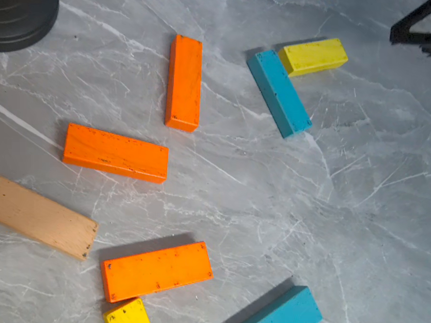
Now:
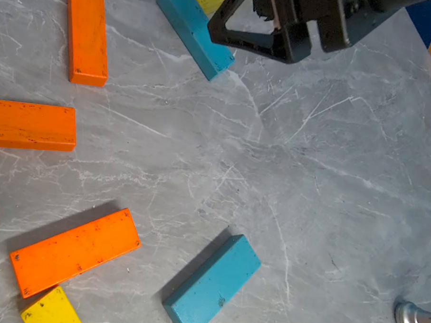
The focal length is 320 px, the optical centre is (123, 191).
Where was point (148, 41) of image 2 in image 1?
[233, 98]
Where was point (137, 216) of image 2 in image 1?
[210, 251]
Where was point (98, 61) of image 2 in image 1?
[192, 111]
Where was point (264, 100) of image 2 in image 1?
[337, 164]
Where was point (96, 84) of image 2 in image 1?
[186, 129]
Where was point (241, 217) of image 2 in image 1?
[304, 270]
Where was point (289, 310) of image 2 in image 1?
out of view
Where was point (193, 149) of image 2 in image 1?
[265, 198]
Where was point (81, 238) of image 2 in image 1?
[162, 260]
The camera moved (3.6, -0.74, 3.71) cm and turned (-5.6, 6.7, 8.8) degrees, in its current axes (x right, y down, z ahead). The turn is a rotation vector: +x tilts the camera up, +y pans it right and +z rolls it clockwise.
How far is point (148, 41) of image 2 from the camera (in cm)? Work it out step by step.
In image 1: (233, 98)
Lens distortion: small, but non-square pixels can throw off triangulation
Estimated depth ≈ 29.7 cm
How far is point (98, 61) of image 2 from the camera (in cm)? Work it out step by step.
In image 1: (192, 111)
Lens distortion: small, but non-square pixels can throw off triangulation
Estimated depth ≈ 25.8 cm
